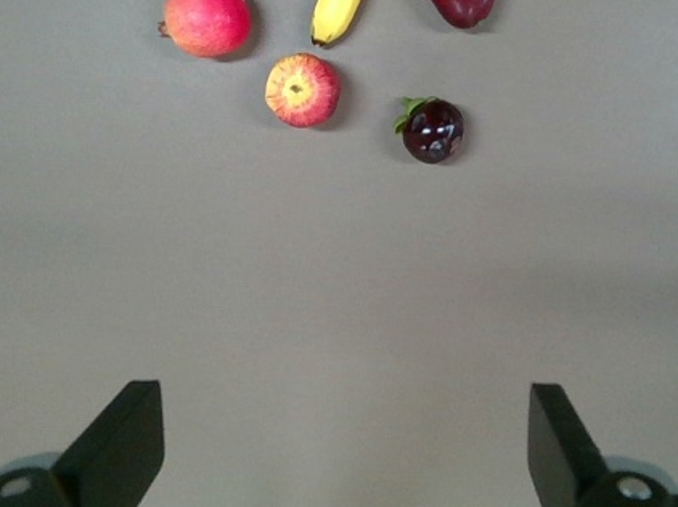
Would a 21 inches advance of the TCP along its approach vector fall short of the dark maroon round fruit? No.
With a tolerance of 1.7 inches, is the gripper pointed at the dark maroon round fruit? No.
